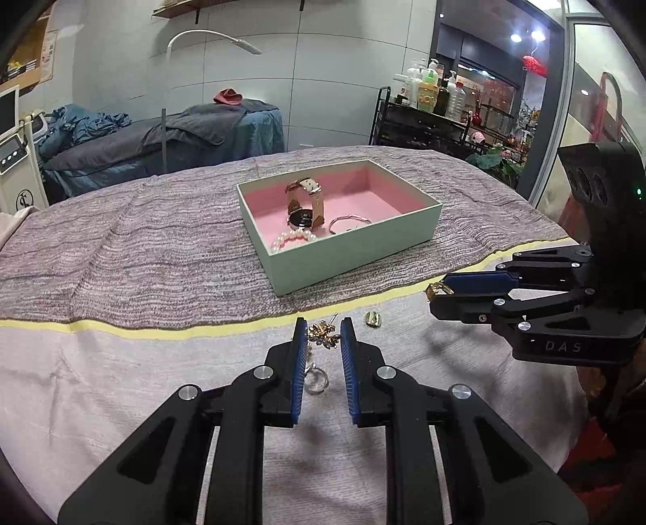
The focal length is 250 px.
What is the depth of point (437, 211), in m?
0.25
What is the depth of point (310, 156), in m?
0.48
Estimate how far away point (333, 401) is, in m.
0.15
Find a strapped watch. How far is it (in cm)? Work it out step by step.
Position in the image: (299, 217)
Endpoints: (303, 178), (306, 229)
Apparent size = √((306 − 303)² + (229 − 178)²) = 51 px
True size ≈ 5.8 cm
Distance from the camera = focal length × true size ÷ apparent size = 250 × 5.8 ÷ 51 = 28.4 cm
